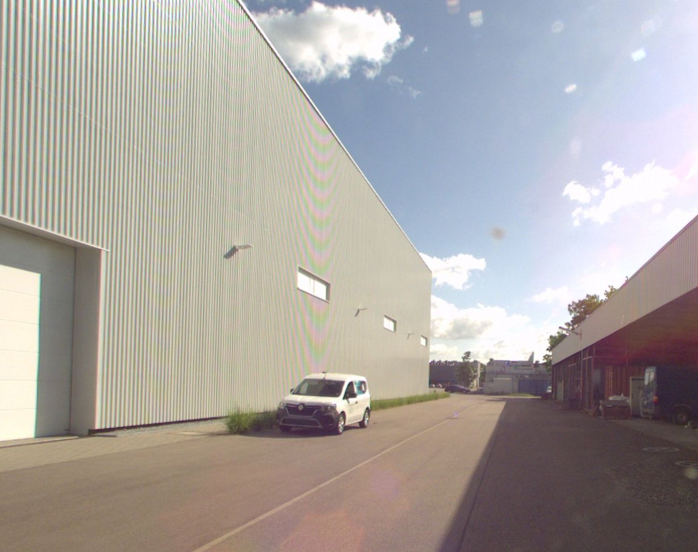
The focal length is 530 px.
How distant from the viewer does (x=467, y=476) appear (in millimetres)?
8258

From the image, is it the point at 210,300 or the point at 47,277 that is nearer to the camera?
the point at 47,277

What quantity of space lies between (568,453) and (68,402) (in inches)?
466

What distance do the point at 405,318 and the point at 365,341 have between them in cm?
1295

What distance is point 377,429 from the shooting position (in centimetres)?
1776

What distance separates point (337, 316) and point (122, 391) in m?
16.5

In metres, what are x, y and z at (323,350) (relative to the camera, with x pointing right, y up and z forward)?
(-1.11, -3.83, 28.47)

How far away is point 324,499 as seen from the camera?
720 centimetres

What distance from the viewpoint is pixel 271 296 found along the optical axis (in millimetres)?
23153

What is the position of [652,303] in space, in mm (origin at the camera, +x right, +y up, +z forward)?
(9525, -635, 15165)

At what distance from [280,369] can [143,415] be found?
27.4ft

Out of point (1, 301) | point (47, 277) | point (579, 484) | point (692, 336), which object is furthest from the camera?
point (692, 336)

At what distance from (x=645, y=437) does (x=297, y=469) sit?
9833 mm

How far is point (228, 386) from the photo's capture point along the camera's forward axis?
1968 cm

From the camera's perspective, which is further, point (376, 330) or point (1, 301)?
point (376, 330)

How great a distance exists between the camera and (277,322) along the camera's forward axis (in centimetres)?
2353

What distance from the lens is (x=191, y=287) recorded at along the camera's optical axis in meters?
18.1

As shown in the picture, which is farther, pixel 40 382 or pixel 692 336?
pixel 692 336

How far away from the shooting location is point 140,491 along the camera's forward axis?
26.2 feet

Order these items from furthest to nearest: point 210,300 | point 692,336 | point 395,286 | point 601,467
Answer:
point 395,286, point 692,336, point 210,300, point 601,467

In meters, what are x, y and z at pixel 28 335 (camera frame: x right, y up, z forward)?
(-6.64, -1.43, 13.55)

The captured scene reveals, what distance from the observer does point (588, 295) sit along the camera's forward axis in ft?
215

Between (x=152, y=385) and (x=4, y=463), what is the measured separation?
6.10 m
